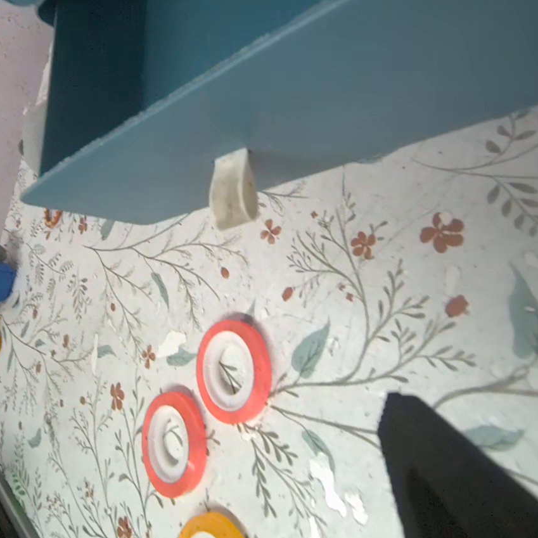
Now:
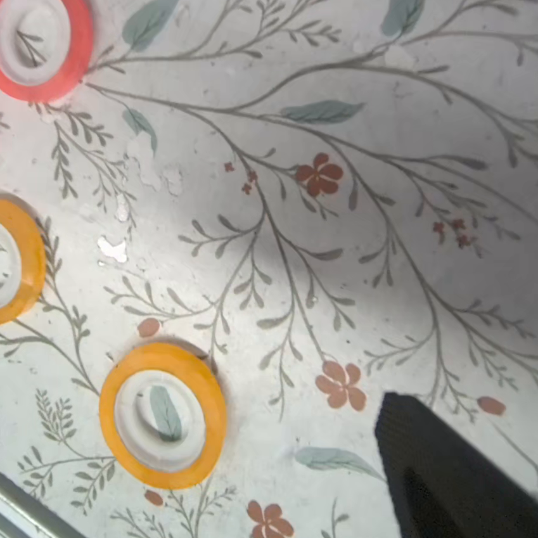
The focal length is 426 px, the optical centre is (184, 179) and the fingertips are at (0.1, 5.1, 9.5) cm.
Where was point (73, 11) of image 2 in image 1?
[253, 349]
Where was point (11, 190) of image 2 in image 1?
[225, 504]
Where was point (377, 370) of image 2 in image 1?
out of view
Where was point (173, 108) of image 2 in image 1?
[342, 430]
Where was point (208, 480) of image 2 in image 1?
out of view
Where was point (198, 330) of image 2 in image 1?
out of view
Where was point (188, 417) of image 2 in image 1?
out of view
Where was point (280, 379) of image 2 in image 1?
out of view
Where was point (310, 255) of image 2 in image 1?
out of view
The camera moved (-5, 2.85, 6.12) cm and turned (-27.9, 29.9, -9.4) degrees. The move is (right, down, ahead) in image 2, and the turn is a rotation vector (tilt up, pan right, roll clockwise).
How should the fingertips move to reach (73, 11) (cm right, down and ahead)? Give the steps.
Same point in image 1: (253, 349)
Lens distortion: small, but non-square pixels can throw off triangulation
Depth ≈ 17.9 cm
Right of the camera ≈ -4.7 cm
Down from the camera ≈ -6.6 cm
From the fingertips = (right, down, depth) − fingertips = (-4.7, -6.6, 17.9) − (0.1, 5.1, 9.5) = (-4.8, -11.7, 8.4) cm
Between the fingers? no
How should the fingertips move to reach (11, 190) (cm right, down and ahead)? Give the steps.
Same point in image 1: (225, 504)
Lens distortion: small, but non-square pixels can throw off triangulation
Depth ≈ 20.2 cm
Right of the camera = (x − centre x) × depth / focal length = (11 − 184) × 20.2 / 426 = -8.2 cm
Down from the camera = (y − centre y) × depth / focal length = (190 − 179) × 20.2 / 426 = 0.5 cm
From the fingertips = (right, down, depth) − fingertips = (-8.2, 0.5, 20.2) − (0.1, 5.1, 9.5) = (-8.3, -4.6, 10.7) cm
Between the fingers? no
